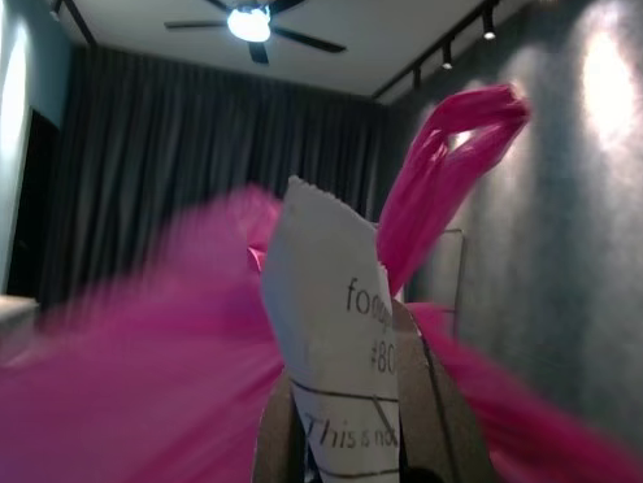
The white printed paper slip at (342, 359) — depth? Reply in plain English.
It's roughly 66 mm from the lens.
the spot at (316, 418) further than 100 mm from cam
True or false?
False.
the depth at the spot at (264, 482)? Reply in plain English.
It's 63 mm away.
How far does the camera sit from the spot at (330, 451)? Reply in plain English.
63 mm, roughly.
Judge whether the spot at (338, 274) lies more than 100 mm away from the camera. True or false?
False.
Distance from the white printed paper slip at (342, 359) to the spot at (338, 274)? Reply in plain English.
Looks like 11 mm.
